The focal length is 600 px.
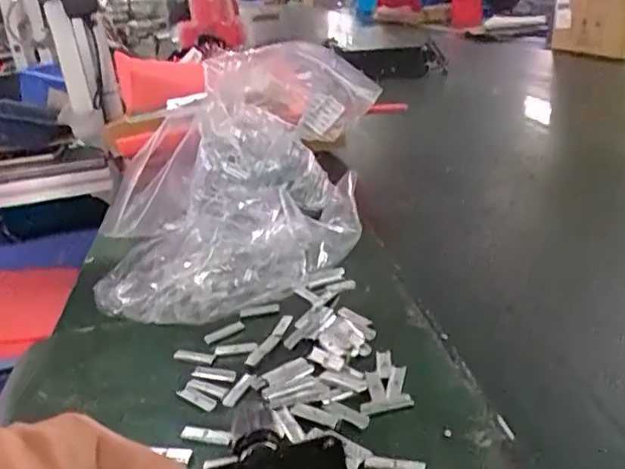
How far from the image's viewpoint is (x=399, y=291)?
47.7 cm

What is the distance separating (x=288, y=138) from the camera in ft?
1.853

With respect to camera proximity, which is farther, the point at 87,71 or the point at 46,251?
the point at 46,251

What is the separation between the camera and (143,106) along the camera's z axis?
3.005ft

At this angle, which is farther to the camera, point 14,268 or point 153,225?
point 14,268

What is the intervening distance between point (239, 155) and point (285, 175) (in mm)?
45

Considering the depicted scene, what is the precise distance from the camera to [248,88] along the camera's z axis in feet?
1.752

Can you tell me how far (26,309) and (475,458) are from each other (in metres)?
0.864

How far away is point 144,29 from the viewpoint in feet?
7.602

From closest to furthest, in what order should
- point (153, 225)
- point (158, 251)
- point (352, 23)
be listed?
point (158, 251), point (153, 225), point (352, 23)

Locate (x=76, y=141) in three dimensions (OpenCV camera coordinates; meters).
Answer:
(-0.377, -0.149, 0.965)

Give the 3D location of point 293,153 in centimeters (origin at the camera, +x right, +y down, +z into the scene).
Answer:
(-1.8, -7.4, 54.9)

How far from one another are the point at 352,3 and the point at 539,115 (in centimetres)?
114.4

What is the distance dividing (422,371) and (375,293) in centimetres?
11.5

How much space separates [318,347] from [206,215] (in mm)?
217

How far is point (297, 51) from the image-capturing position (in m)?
0.586

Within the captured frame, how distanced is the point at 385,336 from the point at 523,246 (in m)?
0.721

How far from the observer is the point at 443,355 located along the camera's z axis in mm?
387

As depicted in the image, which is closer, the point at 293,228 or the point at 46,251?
the point at 293,228

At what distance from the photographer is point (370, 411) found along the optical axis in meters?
0.346

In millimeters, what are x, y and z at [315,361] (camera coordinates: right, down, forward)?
(2, 83, 392)

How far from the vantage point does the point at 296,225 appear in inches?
18.76

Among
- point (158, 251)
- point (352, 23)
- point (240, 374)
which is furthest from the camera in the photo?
point (352, 23)
